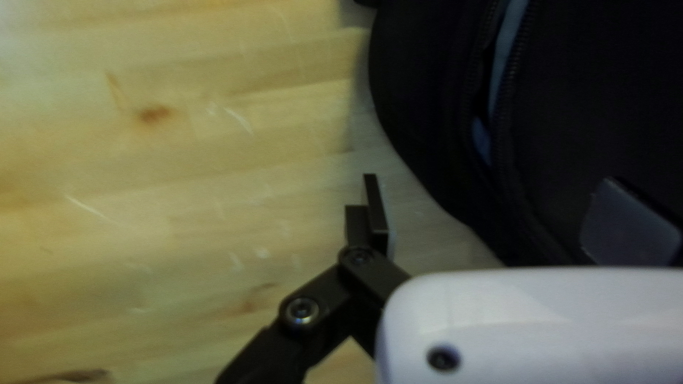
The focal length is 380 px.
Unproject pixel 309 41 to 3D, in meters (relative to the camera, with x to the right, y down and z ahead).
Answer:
(-0.018, -0.097, 0.252)

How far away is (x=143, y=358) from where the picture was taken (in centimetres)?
33.5

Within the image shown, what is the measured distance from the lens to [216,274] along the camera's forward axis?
31.4 centimetres

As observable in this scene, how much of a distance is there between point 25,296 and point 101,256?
0.067 m

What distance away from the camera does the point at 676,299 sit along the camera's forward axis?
0.074m

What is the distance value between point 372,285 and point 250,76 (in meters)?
0.199

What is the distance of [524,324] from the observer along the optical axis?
0.226 ft

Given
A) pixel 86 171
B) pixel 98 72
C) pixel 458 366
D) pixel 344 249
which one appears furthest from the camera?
pixel 86 171

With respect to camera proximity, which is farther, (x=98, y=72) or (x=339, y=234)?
(x=339, y=234)

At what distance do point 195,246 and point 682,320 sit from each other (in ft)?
0.955

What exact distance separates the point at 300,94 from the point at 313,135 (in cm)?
3.2

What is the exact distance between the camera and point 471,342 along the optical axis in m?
0.066

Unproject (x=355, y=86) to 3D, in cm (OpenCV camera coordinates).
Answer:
(1.4, -7.2, 27.1)

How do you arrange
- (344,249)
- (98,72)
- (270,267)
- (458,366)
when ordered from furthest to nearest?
(270,267) > (98,72) > (344,249) > (458,366)

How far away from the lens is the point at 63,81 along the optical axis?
0.234 m

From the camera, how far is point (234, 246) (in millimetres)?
307

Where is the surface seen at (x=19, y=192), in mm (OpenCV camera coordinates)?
(-216, 5, 255)

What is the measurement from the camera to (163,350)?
336 mm

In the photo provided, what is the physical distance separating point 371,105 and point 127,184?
185mm

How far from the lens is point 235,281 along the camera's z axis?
1.053 ft

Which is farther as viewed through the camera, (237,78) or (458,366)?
(237,78)

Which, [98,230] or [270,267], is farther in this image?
[270,267]

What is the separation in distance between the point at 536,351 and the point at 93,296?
33.3 cm
